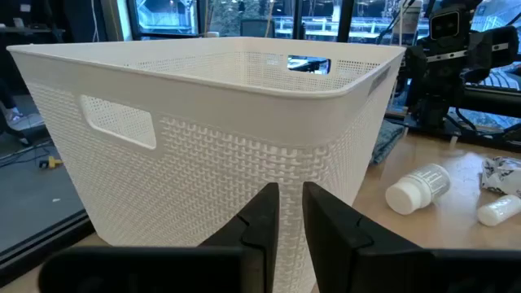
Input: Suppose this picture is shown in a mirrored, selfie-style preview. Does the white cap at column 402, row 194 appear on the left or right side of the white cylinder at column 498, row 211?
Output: right
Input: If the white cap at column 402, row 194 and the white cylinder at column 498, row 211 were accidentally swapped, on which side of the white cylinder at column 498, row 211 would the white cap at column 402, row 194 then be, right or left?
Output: right
